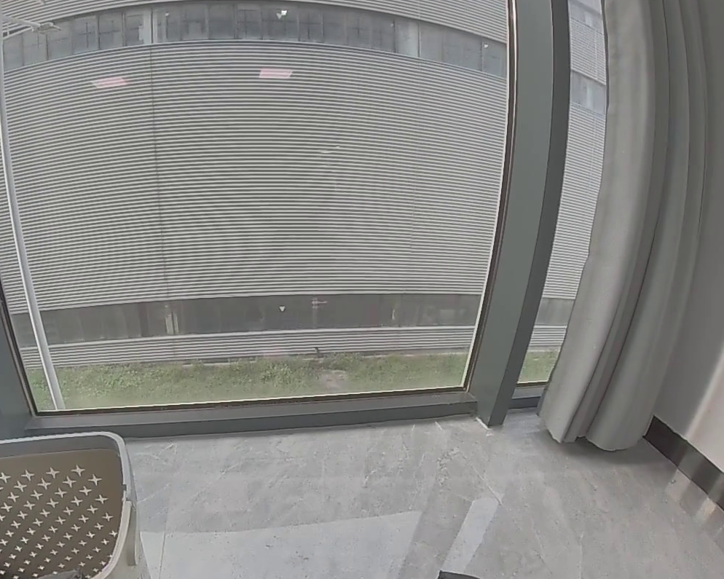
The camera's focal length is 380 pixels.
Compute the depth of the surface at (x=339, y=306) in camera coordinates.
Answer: I'd estimate 1.084 meters.
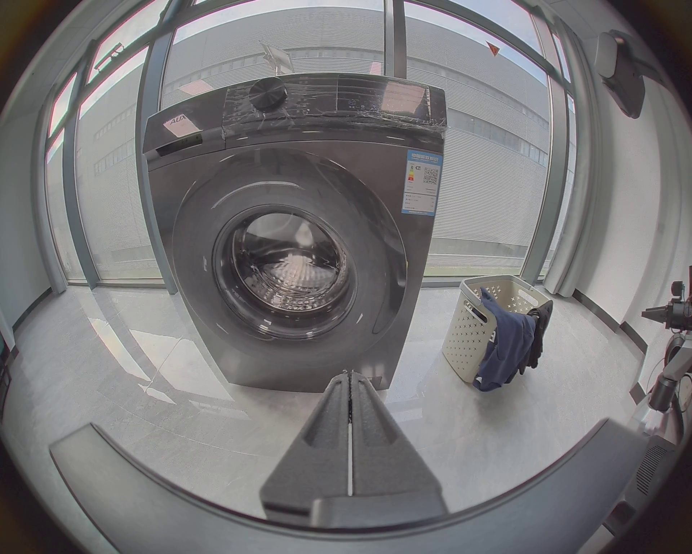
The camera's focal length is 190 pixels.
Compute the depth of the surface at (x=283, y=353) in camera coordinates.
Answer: I'd estimate 0.424 meters.
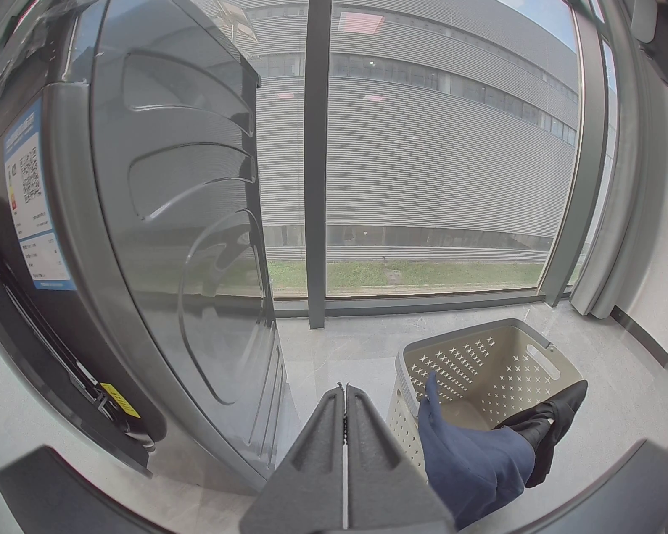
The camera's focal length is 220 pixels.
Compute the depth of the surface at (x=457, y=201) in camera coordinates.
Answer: I'd estimate 0.870 meters.
